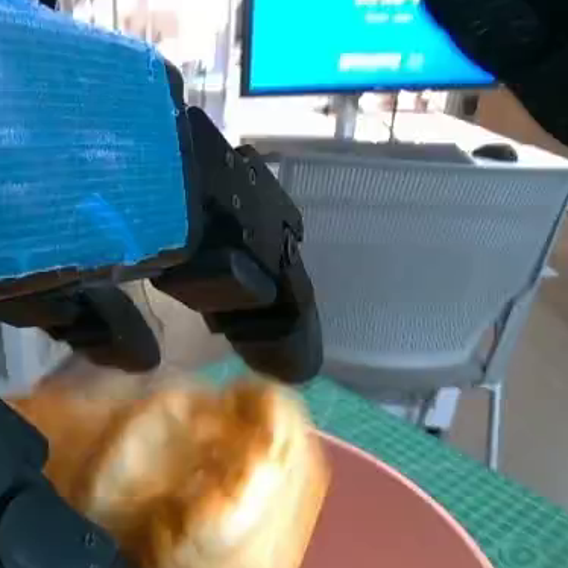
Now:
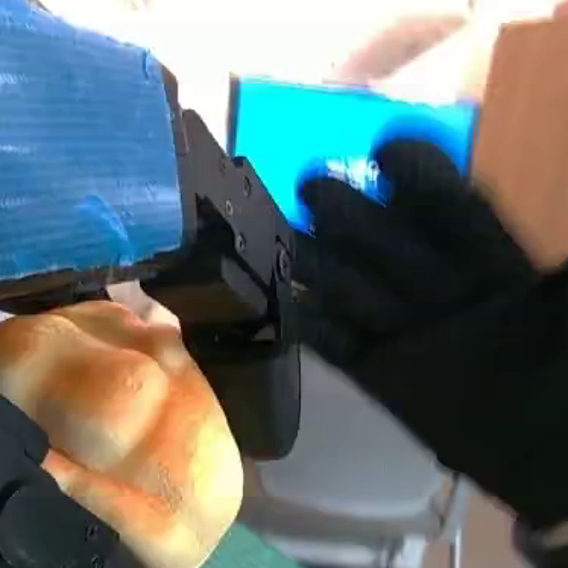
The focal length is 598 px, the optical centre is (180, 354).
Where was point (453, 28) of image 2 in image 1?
out of view
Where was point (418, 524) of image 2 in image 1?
[459, 374]
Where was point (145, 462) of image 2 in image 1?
moved
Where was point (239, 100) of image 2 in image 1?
out of view
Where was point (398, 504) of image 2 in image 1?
[440, 355]
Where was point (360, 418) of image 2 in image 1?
[402, 266]
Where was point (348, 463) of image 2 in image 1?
[389, 315]
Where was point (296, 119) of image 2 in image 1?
out of view
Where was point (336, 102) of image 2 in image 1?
out of view
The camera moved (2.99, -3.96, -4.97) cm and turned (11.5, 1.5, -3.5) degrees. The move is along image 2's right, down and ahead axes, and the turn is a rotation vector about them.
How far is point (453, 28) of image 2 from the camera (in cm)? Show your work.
In image 1: out of view, so can't triangulate
Estimated depth ~ 437.9 cm
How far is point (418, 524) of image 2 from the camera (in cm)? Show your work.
In image 1: (459, 374)
Lens distortion: small
Without the rotation = (459, 374) rotated by (-11.5, -1.5, 3.5) degrees = (443, 513)
Shift in x = 443 - 418 = 25 px
Pixels from centre = 443 - 180 = 263 px
Depth = (focal length * move right - pixels from centre * move ahead) / shift = (598 * 2.99 - 263 * (-4.97)) / 25 = (1788.02 - (-1307.11)) / 25 = 3095.13 / 25 = 123.8 cm
